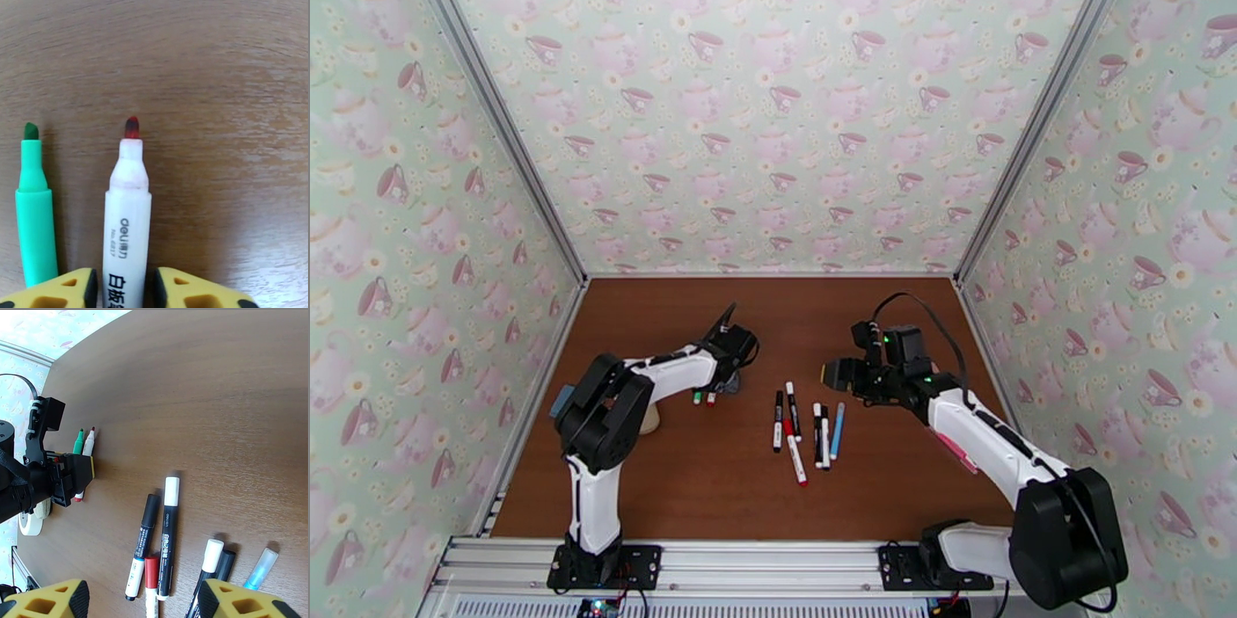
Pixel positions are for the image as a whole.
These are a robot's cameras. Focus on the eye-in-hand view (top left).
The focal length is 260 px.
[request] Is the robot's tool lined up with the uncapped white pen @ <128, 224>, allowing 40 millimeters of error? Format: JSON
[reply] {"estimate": true}
